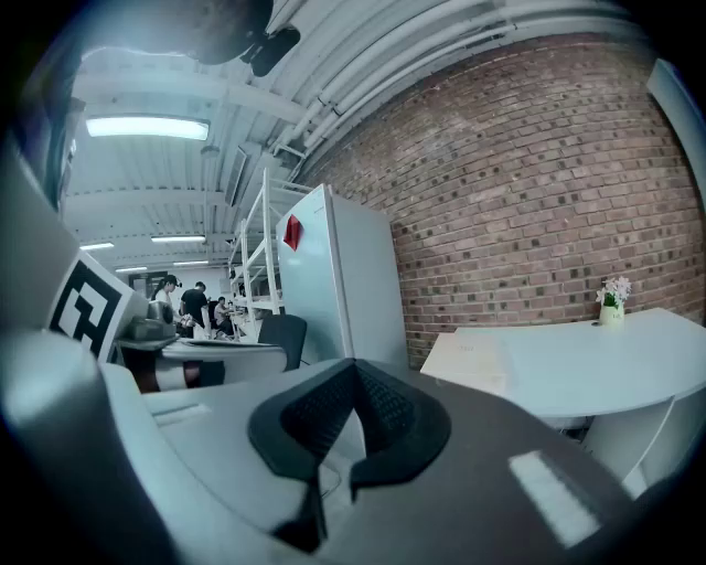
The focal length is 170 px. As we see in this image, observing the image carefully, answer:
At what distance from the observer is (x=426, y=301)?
976 millimetres

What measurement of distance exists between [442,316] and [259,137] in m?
2.569

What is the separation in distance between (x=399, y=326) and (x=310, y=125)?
194.5cm

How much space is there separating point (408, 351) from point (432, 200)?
1001mm

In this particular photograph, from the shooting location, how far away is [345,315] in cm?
65.7

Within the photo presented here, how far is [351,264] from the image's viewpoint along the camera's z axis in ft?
2.368

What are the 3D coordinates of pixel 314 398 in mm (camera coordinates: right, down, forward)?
(-18, 56, 65)

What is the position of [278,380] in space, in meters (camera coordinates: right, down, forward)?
(-0.037, 0.050, 0.069)

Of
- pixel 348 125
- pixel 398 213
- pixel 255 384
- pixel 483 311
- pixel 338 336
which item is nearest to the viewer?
pixel 255 384

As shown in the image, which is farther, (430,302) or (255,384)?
(430,302)

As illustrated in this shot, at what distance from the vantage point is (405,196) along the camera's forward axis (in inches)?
39.84

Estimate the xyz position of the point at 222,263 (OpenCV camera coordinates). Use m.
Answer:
(-3.834, -0.407, 4.046)

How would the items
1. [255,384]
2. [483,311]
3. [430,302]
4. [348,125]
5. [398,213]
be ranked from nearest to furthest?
1. [255,384]
2. [483,311]
3. [430,302]
4. [398,213]
5. [348,125]

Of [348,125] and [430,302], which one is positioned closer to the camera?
[430,302]

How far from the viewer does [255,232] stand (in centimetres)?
170.7

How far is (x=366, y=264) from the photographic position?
0.804m

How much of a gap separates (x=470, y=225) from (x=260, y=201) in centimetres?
146.7

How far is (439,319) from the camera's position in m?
0.920

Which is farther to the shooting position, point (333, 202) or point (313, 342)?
point (313, 342)

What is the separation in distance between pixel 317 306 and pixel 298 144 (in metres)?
1.700

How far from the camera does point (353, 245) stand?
748mm

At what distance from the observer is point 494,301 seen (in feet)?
2.309

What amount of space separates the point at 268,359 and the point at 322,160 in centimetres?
203.4
